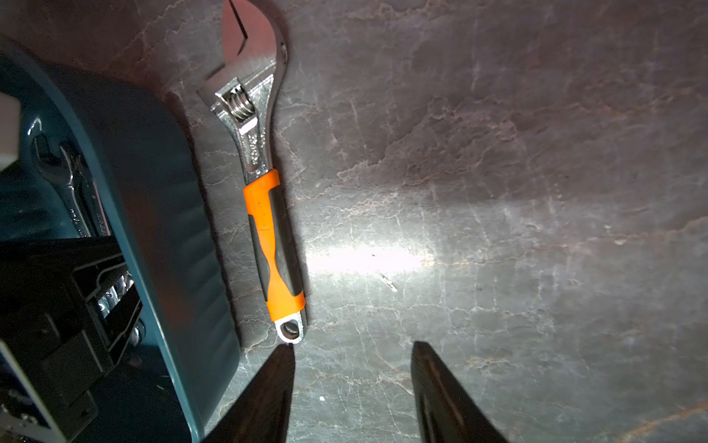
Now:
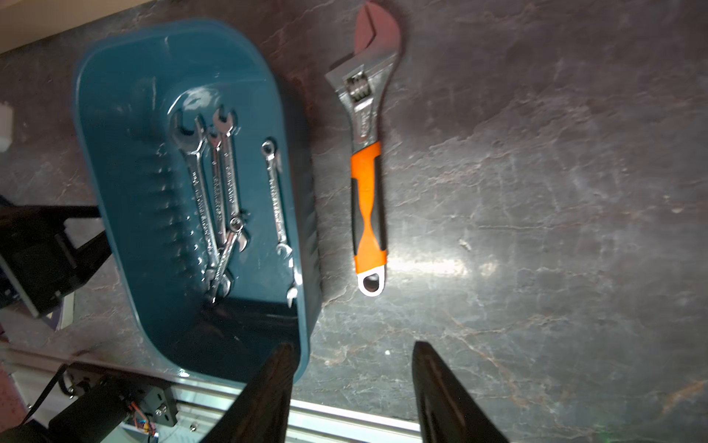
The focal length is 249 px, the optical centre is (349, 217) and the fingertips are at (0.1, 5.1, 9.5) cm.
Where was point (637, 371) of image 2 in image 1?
[585, 413]
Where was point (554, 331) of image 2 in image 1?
[495, 374]
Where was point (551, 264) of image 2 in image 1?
[486, 303]
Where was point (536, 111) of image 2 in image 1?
[454, 129]
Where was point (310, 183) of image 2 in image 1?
[201, 221]
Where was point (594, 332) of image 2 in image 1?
[537, 374]
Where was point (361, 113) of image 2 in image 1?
[248, 136]
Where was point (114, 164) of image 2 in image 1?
out of view
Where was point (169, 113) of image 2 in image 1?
[27, 140]
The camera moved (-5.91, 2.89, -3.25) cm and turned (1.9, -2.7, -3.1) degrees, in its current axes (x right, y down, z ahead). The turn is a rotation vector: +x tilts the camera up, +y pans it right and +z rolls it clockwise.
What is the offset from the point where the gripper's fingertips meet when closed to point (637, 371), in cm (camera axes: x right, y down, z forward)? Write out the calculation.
Same point in image 1: (585, 413)
Lens distortion: small
Corrected for the turn = (585, 413) rotated by (-1.9, 2.7, 3.1) degrees = (604, 451)
Parallax in y = 451 − 371 = 80 px
Pixels from centre = 451 − 217 = 234 px
Depth = (focal length × move down − pixels from centre × move ahead) ÷ parallax = (249 × 2.89 − 234 × (-3.25)) ÷ 80 = (719.61 − (-760.5)) ÷ 80 = 1480.11 ÷ 80 = 18.5 cm
Right of the camera ≈ 21.5 cm
Down from the camera ≈ 10.7 cm
From the fingertips = (right, down, depth) − fingertips = (21.5, 10.7, 18.5) − (0.1, 5.1, 9.5) = (21.4, 5.6, 9.0) cm
Between the fingers? no
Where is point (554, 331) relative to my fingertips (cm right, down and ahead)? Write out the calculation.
Same point in image 1: (495, 374)
Lens distortion: small
Corrected for the turn = (495, 374) rotated by (-1.9, 2.7, 3.1) degrees = (505, 399)
Parallax in y = 399 − 331 = 68 px
Pixels from centre = 399 − 217 = 182 px
Depth = (focal length × move down − pixels from centre × move ahead) ÷ parallax = (249 × 2.89 − 182 × (-3.25)) ÷ 68 = (719.61 − (-591.5)) ÷ 68 = 1311.11 ÷ 68 = 19.3 cm
Right of the camera ≈ 15.9 cm
Down from the camera ≈ 8.2 cm
From the fingertips = (right, down, depth) − fingertips = (15.9, 8.2, 19.3) − (0.1, 5.1, 9.5) = (15.8, 3.1, 9.8) cm
Between the fingers? no
